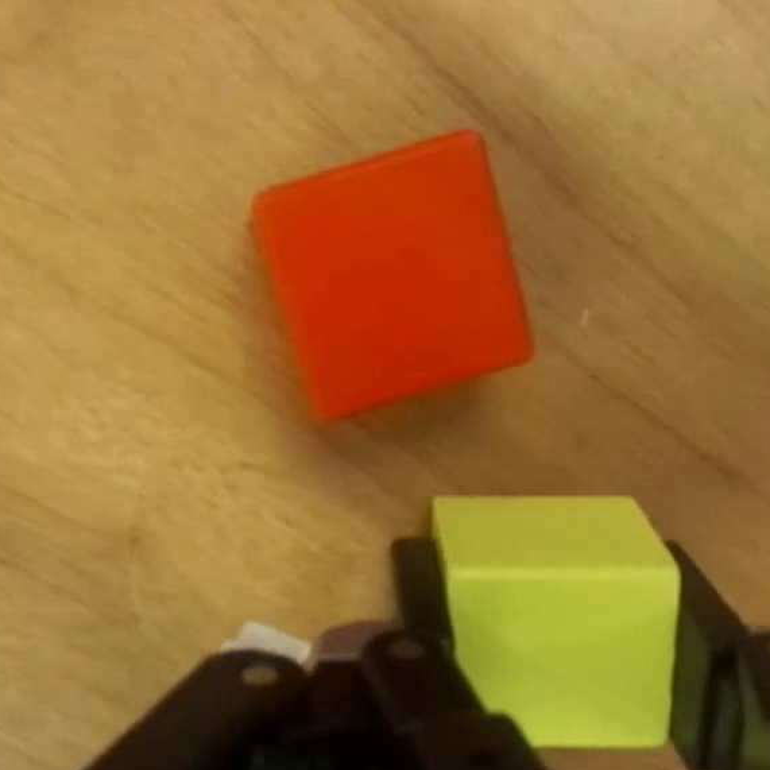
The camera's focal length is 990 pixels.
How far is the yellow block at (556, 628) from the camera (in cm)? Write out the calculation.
Physical size ≈ 4.1 cm
Edge pixels: (556, 496), (556, 749)
Size in the image = 749 - 496 = 253 px
Distance = focal length × physical size / size in the image = 990 × 4.1 / 253 = 16.0 cm
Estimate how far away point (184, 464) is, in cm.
16.6
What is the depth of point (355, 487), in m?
0.170
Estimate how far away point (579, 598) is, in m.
0.146
